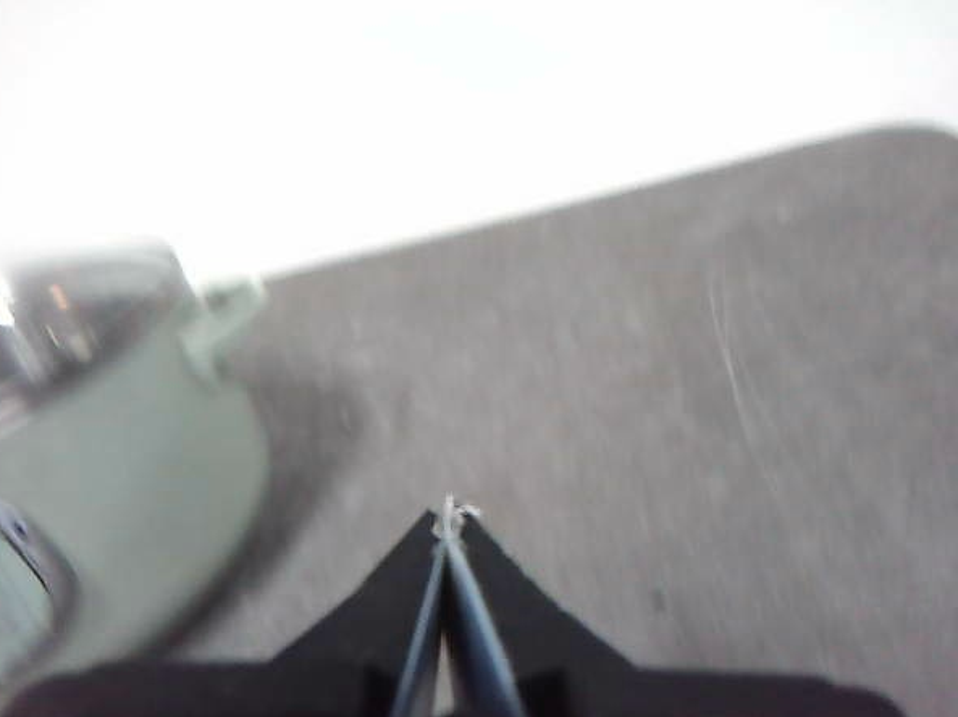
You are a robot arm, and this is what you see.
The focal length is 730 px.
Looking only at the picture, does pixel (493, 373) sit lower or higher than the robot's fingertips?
higher
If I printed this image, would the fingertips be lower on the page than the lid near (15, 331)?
yes
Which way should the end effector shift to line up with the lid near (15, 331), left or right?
left
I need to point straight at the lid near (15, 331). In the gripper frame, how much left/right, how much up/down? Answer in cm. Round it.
left by 26 cm; down by 6 cm
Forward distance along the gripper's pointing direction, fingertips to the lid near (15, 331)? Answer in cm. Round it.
approx. 30 cm
